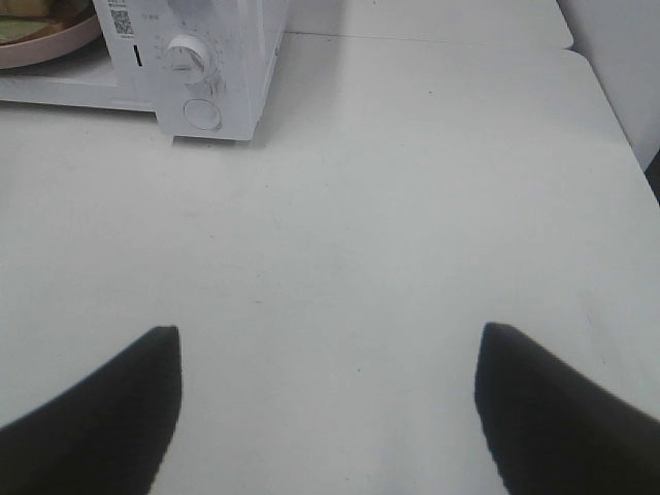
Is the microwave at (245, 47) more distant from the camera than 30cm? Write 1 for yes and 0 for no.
1
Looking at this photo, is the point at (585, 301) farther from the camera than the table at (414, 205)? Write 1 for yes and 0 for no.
0
